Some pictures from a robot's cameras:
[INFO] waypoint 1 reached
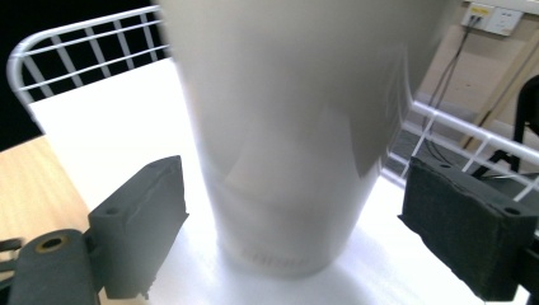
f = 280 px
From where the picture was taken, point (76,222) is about 387 mm away.
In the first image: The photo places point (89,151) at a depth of 198 mm.
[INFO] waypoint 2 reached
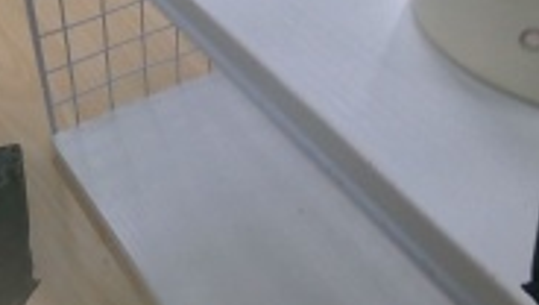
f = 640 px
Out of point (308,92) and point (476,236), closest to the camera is point (476,236).
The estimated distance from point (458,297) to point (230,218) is 245 mm.
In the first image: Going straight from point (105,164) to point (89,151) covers 19 mm.
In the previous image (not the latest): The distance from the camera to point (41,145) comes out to 503 mm.
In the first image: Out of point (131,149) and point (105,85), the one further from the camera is point (105,85).
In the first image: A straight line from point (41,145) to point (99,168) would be 435 mm long.
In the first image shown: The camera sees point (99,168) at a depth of 189 mm.
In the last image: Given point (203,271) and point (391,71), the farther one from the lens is point (203,271).
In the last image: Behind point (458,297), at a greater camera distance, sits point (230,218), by 237 mm.
